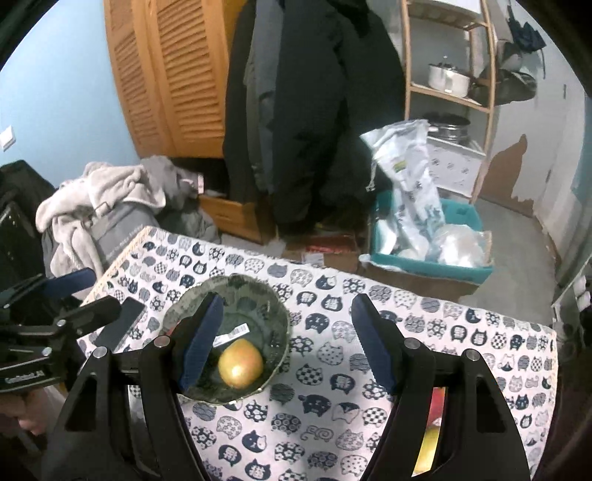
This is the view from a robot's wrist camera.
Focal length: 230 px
Prompt: Determine whether the spot at pixel (297, 228) or the plate is closer to the camera.
Response: Out of the spot at pixel (297, 228) and the plate, closest to the camera is the plate.

Prompt: Please report the distance between the lens and the spot at pixel (214, 389). Report lengths in cm.
Response: Measured from the camera, the spot at pixel (214, 389) is 30.3 cm away.

Prompt: Which one is closer to the lens, the spot at pixel (315, 329) or the spot at pixel (244, 46), in this image?
Response: Between the spot at pixel (315, 329) and the spot at pixel (244, 46), the one that comes first in depth is the spot at pixel (315, 329).

